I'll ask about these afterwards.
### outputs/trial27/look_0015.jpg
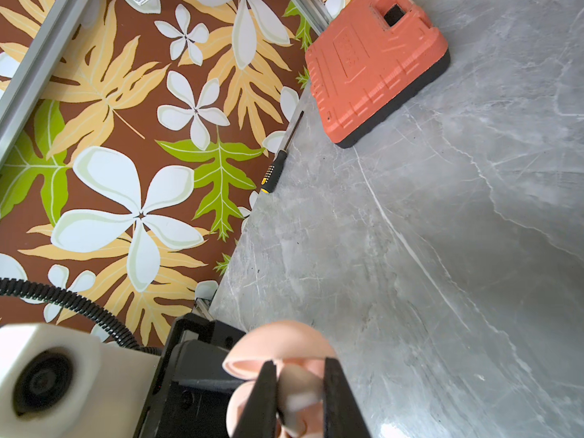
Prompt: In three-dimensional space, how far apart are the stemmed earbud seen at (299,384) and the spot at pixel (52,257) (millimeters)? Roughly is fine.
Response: 565 millimeters

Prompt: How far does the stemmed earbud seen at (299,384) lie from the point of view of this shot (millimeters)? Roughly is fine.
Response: 90 millimeters

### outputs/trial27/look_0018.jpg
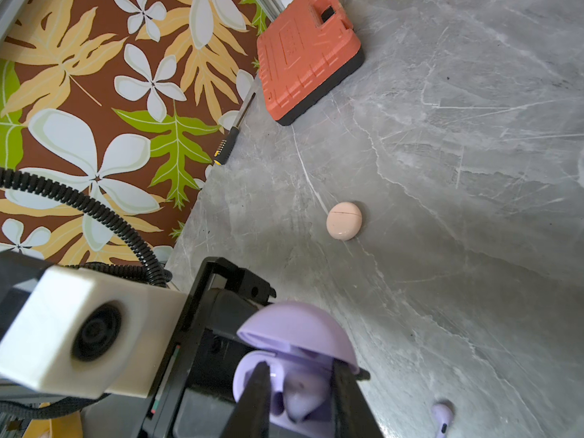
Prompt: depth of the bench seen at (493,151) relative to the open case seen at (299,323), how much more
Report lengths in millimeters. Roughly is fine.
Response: 188 millimeters

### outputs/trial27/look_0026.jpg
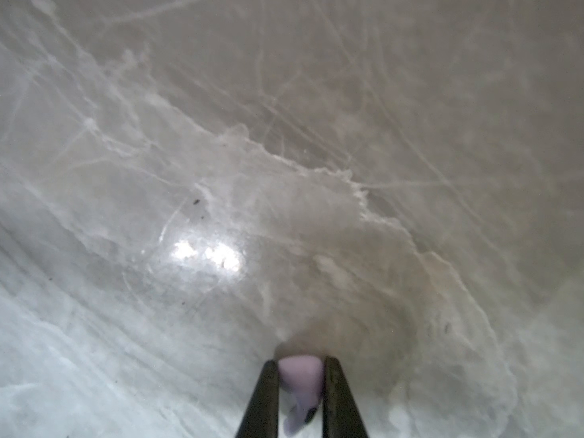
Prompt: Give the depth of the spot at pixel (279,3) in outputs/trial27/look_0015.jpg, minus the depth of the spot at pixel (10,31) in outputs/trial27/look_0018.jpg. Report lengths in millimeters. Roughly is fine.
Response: 191 millimeters

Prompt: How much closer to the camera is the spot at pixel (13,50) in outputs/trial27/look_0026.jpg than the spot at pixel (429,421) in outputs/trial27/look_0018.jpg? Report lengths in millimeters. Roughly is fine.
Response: 157 millimeters

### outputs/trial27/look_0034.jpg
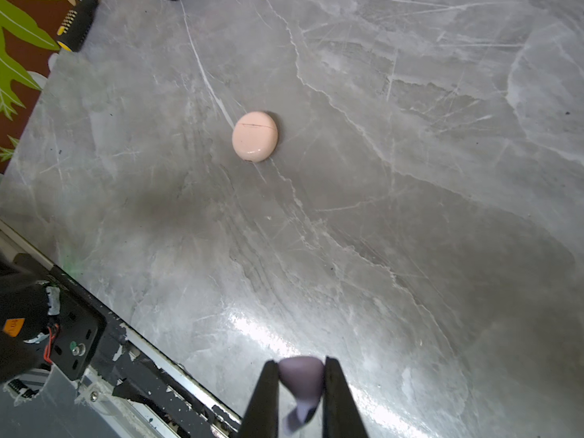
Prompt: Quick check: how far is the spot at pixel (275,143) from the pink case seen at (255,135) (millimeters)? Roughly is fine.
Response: 21 millimeters

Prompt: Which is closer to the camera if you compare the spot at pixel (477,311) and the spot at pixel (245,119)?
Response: the spot at pixel (477,311)

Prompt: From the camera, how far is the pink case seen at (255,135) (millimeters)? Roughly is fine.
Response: 273 millimeters

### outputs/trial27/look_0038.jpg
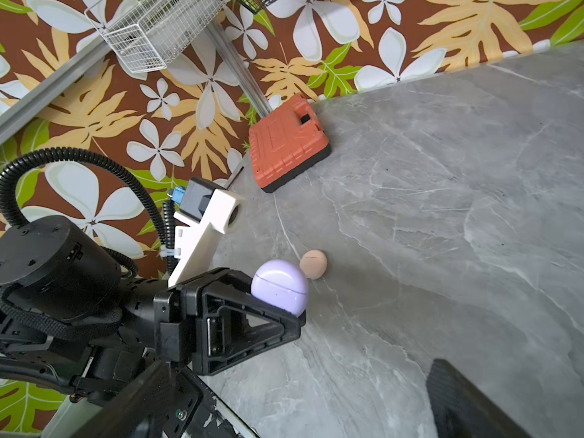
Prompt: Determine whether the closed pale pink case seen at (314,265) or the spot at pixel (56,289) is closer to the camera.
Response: the spot at pixel (56,289)

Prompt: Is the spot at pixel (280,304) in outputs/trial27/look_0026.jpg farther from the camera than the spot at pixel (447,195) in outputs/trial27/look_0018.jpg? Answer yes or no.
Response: no

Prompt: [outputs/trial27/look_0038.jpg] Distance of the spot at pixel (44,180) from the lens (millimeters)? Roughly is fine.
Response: 566 millimeters

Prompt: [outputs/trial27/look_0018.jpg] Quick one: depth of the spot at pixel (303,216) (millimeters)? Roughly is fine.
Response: 427 millimeters

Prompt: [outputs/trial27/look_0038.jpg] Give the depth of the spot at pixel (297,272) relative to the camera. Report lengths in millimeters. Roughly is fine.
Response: 222 millimeters

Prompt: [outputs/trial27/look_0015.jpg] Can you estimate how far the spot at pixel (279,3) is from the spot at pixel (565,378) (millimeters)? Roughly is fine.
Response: 777 millimeters

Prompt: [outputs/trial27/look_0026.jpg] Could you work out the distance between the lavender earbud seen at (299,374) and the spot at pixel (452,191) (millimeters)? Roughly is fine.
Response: 74 millimeters

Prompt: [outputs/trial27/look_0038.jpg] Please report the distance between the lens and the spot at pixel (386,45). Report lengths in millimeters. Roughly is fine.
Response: 629 millimeters

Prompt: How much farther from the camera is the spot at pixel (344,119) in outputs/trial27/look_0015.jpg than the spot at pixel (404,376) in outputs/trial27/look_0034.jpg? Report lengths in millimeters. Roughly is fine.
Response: 201 millimeters

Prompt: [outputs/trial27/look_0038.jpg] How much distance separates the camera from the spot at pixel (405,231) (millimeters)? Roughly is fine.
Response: 412 millimeters

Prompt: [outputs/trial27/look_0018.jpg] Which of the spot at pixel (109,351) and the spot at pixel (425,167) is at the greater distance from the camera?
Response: the spot at pixel (425,167)

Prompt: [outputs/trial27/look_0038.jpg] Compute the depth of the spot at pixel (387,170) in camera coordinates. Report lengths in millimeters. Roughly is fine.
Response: 504 millimeters

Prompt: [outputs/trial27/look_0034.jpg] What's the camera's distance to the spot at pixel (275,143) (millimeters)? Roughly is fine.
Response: 277 millimeters

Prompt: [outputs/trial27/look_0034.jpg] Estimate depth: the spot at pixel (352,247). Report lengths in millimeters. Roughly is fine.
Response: 239 millimeters

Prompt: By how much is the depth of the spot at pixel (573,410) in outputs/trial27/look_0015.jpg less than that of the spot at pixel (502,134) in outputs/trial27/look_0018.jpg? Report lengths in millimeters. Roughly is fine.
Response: 98 millimeters

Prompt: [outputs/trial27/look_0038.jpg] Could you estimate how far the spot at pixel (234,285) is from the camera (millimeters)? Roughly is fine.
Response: 248 millimeters

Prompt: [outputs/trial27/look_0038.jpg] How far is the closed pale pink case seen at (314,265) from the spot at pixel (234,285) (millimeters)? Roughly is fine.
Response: 215 millimeters

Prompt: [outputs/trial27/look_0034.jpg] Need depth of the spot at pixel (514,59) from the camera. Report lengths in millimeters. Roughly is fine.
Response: 223 millimeters

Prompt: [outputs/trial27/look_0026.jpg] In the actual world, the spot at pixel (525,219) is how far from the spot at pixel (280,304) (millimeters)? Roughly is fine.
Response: 81 millimeters

